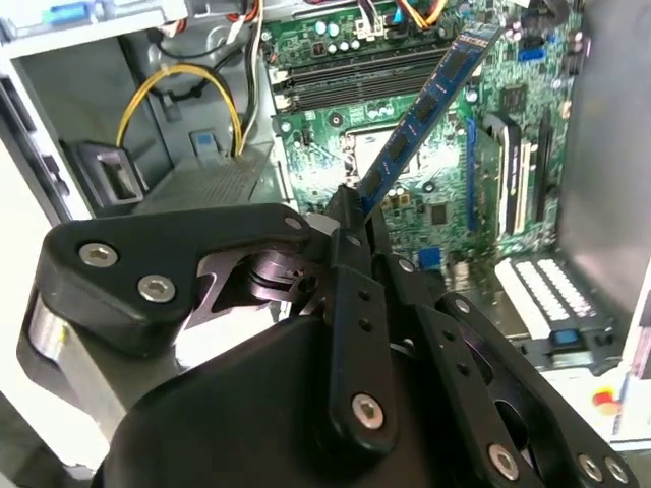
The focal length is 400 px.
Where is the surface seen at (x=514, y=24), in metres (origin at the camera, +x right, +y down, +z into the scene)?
(0.139, -0.158, 0.291)

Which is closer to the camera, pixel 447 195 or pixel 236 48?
pixel 236 48

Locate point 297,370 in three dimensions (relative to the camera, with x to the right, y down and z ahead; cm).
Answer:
(-0.5, 2.5, 7.6)

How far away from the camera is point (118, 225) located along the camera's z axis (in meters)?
0.083

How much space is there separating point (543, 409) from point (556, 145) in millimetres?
320

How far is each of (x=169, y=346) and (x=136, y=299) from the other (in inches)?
0.46

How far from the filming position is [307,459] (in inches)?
2.42

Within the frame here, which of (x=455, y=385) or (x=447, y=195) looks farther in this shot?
(x=447, y=195)

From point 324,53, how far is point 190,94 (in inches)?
4.74

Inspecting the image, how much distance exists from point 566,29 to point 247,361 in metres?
0.350

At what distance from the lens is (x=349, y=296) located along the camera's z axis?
0.092 m

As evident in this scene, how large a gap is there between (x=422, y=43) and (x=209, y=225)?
0.905 feet

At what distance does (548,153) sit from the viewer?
340 mm

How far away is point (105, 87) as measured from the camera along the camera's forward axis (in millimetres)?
275

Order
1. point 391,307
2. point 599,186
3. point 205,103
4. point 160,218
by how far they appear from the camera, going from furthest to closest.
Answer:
point 205,103 → point 599,186 → point 391,307 → point 160,218

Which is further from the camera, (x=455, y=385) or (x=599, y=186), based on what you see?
(x=599, y=186)

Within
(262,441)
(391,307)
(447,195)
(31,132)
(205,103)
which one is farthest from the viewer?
(447,195)

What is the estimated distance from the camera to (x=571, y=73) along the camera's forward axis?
311 millimetres

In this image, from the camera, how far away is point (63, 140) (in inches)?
8.35

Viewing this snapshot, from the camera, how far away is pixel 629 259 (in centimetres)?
28.6

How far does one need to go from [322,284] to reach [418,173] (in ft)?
0.923

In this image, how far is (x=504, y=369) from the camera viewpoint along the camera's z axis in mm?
104

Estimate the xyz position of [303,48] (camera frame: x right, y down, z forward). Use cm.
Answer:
(-1.6, -15.0, 31.3)
